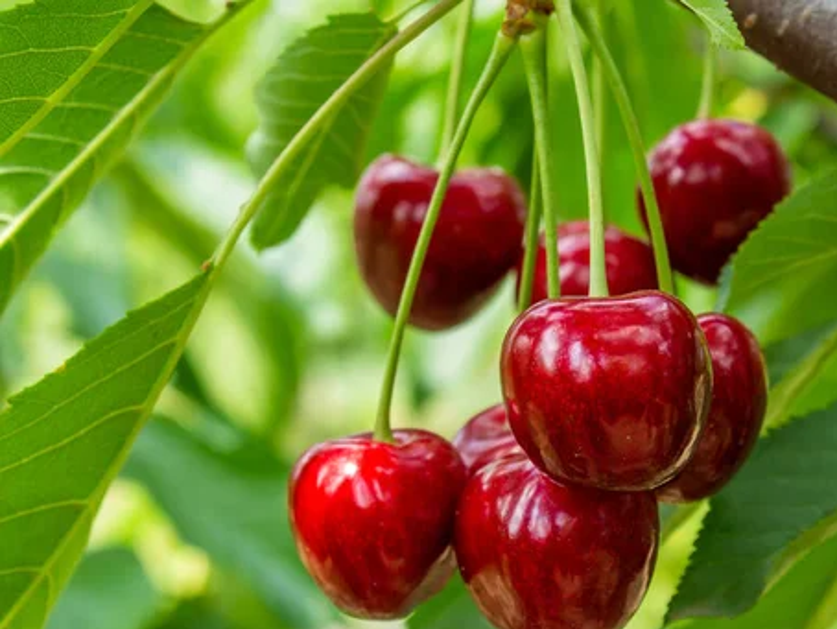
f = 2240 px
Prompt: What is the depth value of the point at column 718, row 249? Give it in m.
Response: 0.314 meters

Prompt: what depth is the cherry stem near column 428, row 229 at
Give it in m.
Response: 0.284 meters

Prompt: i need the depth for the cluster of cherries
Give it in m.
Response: 0.251 meters

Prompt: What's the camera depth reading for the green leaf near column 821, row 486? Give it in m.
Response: 0.295 meters

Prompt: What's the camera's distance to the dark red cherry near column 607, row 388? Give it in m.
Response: 0.250 meters

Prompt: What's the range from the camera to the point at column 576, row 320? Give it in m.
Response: 0.251 meters

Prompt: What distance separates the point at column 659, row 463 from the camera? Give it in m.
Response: 0.252 meters

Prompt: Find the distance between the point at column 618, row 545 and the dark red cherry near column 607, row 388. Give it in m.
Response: 0.023 meters

